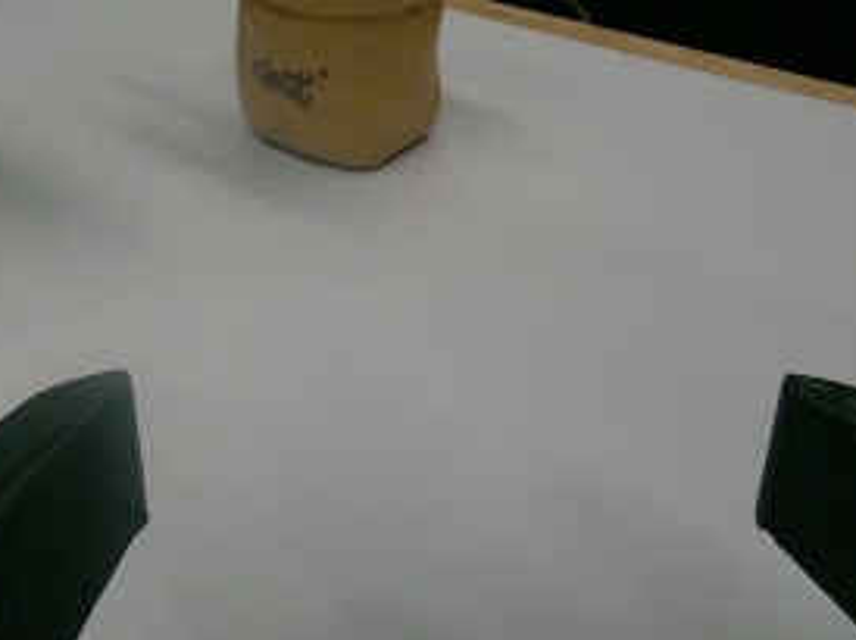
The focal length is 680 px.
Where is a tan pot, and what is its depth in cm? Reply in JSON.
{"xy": [338, 54], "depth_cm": 24.2}
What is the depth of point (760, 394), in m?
0.19
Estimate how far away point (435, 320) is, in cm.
20.7
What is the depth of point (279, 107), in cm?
26.7
